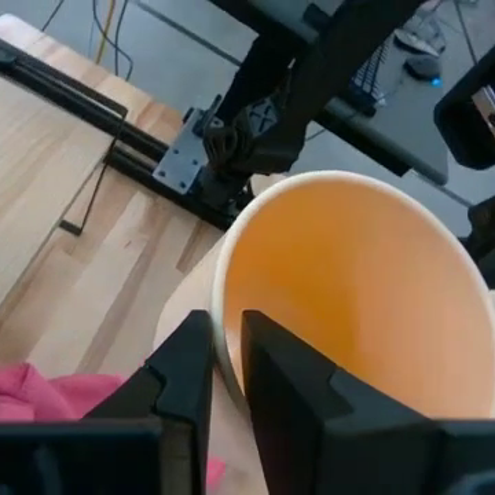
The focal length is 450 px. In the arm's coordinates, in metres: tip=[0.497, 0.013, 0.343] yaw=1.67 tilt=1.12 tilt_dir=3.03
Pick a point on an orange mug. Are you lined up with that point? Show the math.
Orange mug: pixel (341, 259)
Spot straight below the gripper: (66, 494)
Error right in the picture: about 0.051 m
Error up in the picture: about 0.044 m
Picture right, in the arm's axes = (cos(yaw), sin(yaw)) = (cos(1.67), sin(1.67)) = (-0.099, 0.995)
Picture up, in the arm's axes = (-sin(yaw), cos(yaw)) = (-0.995, -0.099)
Move = error right * picture right + error up * picture up = 0.051 * (-0.099, 0.995) + 0.044 * (-0.995, -0.099) = (-0.049, 0.046) m
Target = tip + move = (0.497, 0.013) + (-0.049, 0.046) = (0.448, 0.059) m
Distance to move = sqrt((-0.049)^2 + 0.046^2) = 0.067 m
Lined up (within 0.02 m)? 0.067 >= 0.02, so no
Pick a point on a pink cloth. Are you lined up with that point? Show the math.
Pink cloth: pixel (6, 393)
Spot straight below the gripper: (66, 494)
Error right in the picture: about -0.040 m
Error up in the picture: about 0.092 m
Picture right, in the arm's axes = (cos(yaw), sin(yaw)) = (cos(1.67), sin(1.67)) = (-0.099, 0.995)
Picture up, in the arm's axes = (-sin(yaw), cos(yaw)) = (-0.995, -0.099)
Move = error right * picture right + error up * picture up = -0.040 * (-0.099, 0.995) + 0.092 * (-0.995, -0.099) = (-0.088, -0.049) m
Target = tip + move = (0.497, 0.013) + (-0.088, -0.049) = (0.409, -0.036) m
Distance to move = sqrt((-0.088)^2 + (-0.049)^2) = 0.101 m
Lined up (within 0.02 m)? 0.101 >= 0.02, so no
